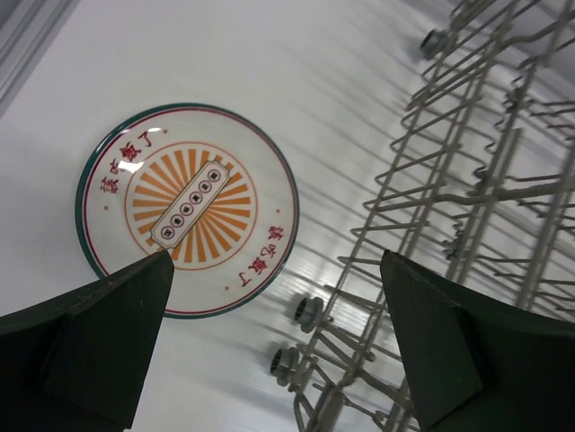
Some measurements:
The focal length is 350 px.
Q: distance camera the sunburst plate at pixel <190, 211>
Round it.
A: 13 in.
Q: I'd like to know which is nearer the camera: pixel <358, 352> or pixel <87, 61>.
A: Pixel <358, 352>.
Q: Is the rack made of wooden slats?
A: No, it's made of wire.
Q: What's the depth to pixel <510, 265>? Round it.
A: 16 in.
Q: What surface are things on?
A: They are on a plain white or light grey surface.
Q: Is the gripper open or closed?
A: The gripper is open.
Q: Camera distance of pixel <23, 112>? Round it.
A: 12 in.
